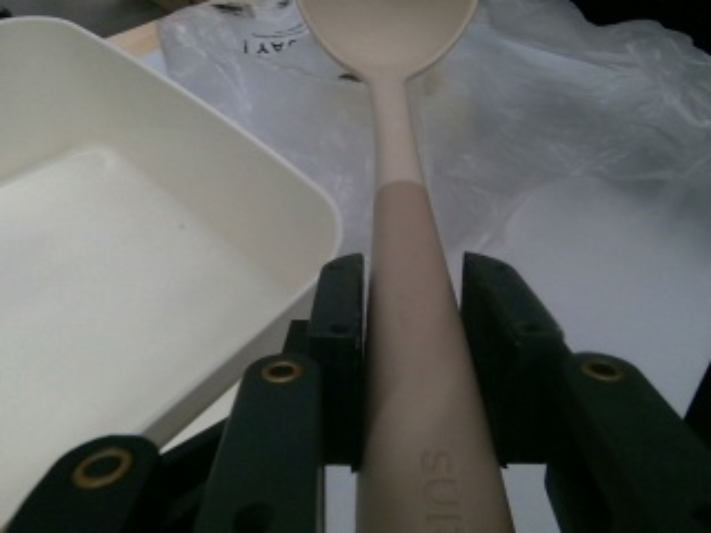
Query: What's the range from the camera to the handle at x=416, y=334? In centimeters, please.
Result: 7.7
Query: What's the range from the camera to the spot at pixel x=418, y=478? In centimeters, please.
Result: 6.0
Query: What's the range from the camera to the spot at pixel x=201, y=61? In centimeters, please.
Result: 40.6
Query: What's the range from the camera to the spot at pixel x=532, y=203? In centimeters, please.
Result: 33.3
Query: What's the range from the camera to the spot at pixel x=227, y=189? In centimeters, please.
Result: 26.3
